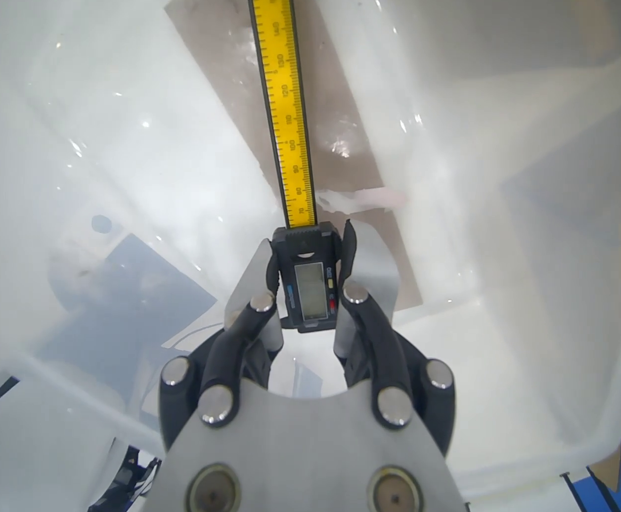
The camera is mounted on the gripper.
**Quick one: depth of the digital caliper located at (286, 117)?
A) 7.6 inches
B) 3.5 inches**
B

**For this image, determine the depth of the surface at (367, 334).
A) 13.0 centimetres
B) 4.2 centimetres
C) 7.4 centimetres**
C

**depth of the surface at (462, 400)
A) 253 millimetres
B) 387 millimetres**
A

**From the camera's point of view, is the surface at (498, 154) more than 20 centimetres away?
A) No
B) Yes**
A

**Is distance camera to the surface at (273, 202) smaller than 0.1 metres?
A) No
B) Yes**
A

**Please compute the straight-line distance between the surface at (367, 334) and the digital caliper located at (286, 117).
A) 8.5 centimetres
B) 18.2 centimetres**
A

